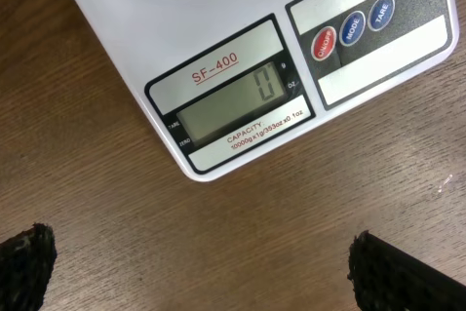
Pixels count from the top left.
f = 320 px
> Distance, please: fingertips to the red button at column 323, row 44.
10.8 centimeters, roughly.
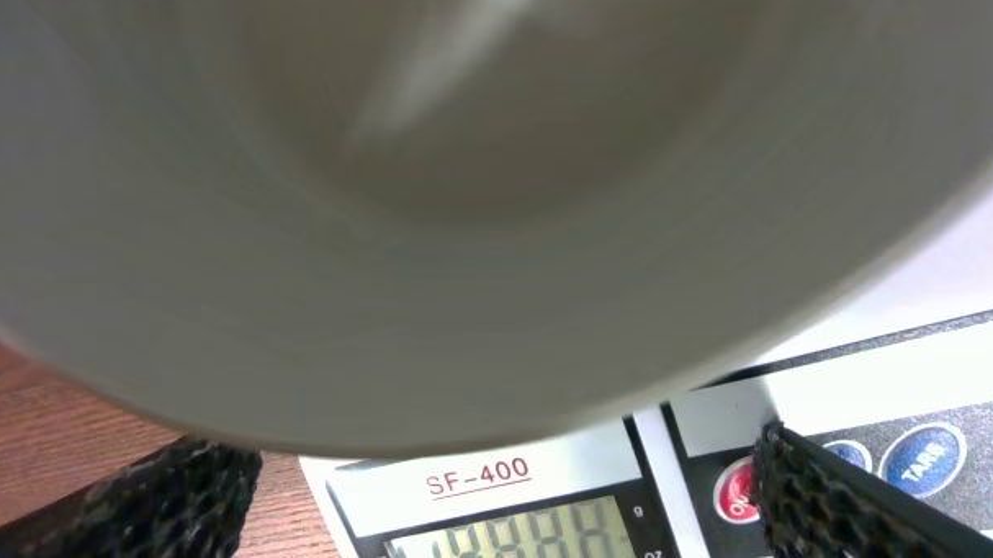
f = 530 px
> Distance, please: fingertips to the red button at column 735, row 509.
4.5 centimeters, roughly.
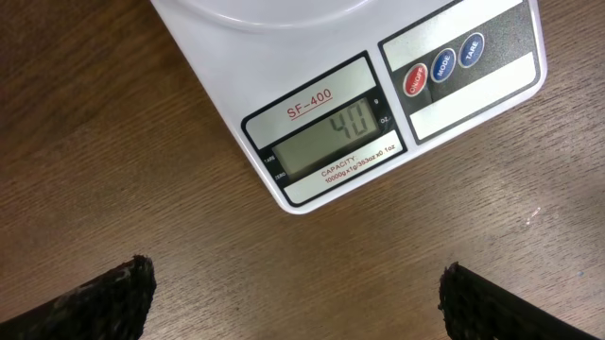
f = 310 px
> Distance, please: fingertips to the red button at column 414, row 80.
10.8 centimeters, roughly.
